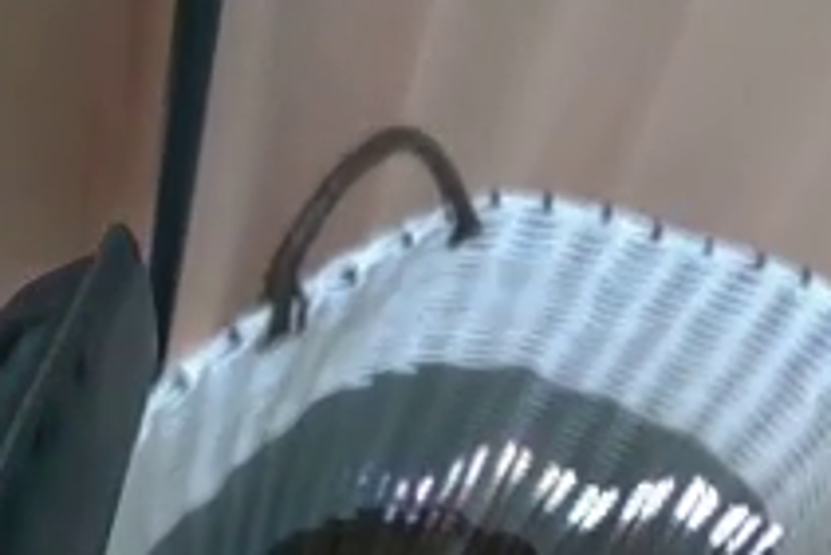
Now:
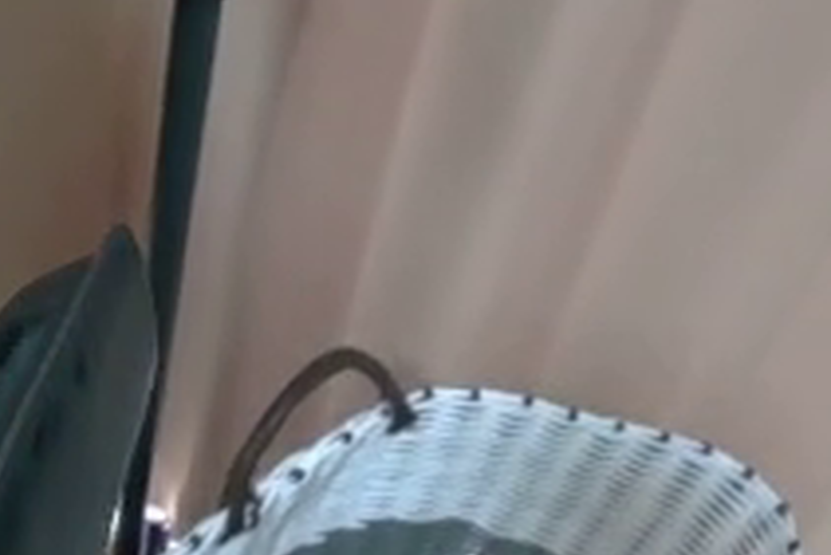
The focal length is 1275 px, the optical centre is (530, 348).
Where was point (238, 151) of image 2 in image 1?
out of view
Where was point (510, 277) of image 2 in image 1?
[575, 99]
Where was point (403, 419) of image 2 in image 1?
[466, 228]
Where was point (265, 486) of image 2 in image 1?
[314, 284]
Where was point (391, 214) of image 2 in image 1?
[446, 18]
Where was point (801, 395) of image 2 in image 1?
out of view
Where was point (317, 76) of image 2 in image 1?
out of view
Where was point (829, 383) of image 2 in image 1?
out of view
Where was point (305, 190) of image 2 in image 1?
out of view
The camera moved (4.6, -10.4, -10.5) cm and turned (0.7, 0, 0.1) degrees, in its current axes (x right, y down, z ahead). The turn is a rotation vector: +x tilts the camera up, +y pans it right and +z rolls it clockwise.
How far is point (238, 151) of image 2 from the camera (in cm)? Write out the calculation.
In image 1: out of view, so can't triangulate
Estimated depth: about 86.2 cm
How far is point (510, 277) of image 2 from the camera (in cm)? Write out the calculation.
In image 1: (575, 99)
Lens distortion: small
With the camera's turn undone = (575, 99) rotated by (-0.7, 0, -0.1) degrees = (574, 115)
Shift in y = 115 - 277 = -162 px
Pixels from centre = 115 - 348 = -233 px
Depth = (focal length * move down - pixels from centre * move ahead) / shift = (1275 * (-10.4) - (-233) * (-10.5)) / (-162) = (-13260 - 2446.5) / (-162) = -15706.5 / (-162) = 97.0 cm
